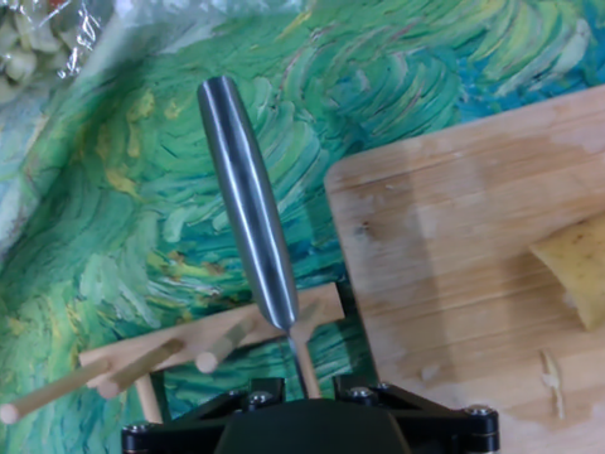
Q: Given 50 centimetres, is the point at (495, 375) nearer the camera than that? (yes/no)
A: Yes.
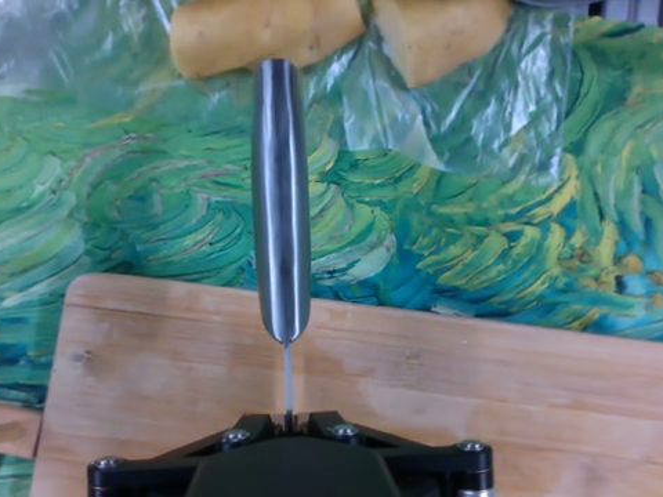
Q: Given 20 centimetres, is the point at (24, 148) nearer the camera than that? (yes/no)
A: No.
